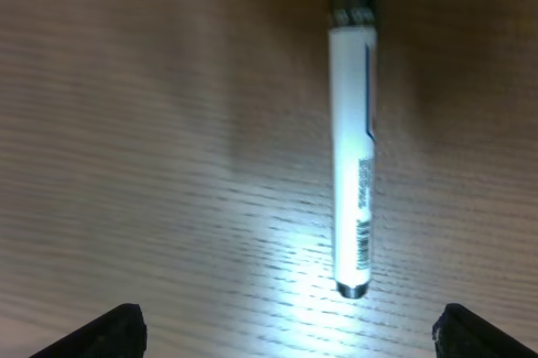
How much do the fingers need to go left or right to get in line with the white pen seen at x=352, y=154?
2.4 cm to the right

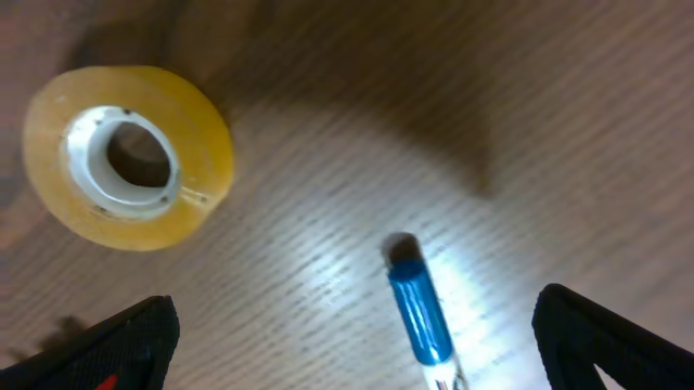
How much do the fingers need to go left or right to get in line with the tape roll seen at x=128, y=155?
7.2 cm to the left

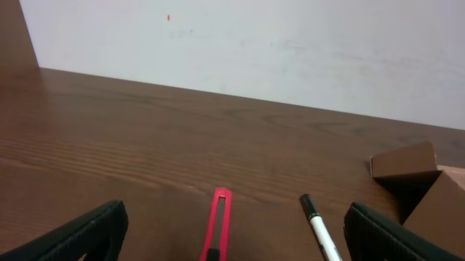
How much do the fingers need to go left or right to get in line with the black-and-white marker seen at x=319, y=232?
10.1 cm to the right

